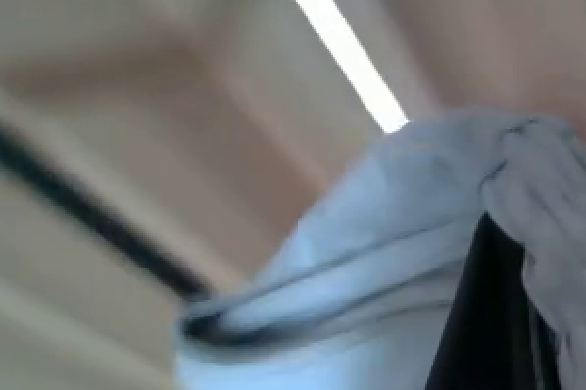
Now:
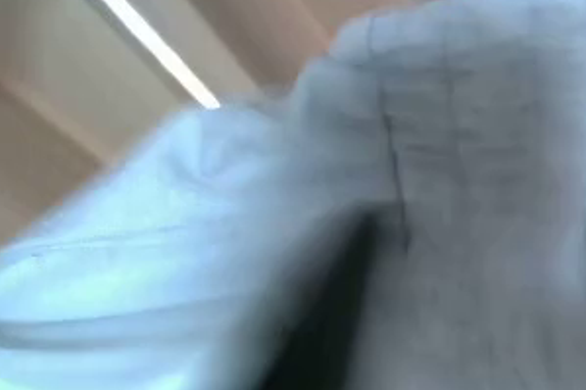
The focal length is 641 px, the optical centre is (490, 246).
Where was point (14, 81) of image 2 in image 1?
[220, 64]
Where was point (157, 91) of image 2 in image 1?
[339, 89]
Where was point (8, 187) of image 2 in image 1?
[198, 157]
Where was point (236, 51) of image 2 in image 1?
[416, 62]
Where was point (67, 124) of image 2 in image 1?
[255, 106]
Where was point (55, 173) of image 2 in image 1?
[238, 149]
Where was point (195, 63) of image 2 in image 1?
[377, 68]
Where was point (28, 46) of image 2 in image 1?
[238, 36]
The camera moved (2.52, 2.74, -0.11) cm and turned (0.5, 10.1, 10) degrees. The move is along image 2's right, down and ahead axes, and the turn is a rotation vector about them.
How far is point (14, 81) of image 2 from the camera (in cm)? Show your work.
In image 1: (220, 64)
Lens distortion: small
With the camera's turn undone = (220, 64) rotated by (-0.5, -10.1, -10) degrees = (45, 117)
Parallax in y = 117 - 81 = 36 px
Pixels from centre = 117 - 246 = -129 px
Depth = (focal length * move down - pixels from centre * move ahead) / parallax = (641 * 2.74 - (-129) * (-0.11)) / 36 = (1756.34 - 14.19) / 36 = 1742.15 / 36 = 48.4 cm
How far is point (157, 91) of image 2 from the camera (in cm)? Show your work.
In image 1: (339, 89)
Lens distortion: small
With the camera's turn undone = (339, 89) rotated by (-0.5, -10.1, -10) degrees = (187, 126)
Parallax in y = 126 - 91 = 35 px
Pixels from centre = 126 - 246 = -120 px
Depth = (focal length * move down - pixels from centre * move ahead) / parallax = (641 * 2.74 - (-120) * (-0.11)) / 35 = (1756.34 - 13.2) / 35 = 1743.14 / 35 = 49.8 cm
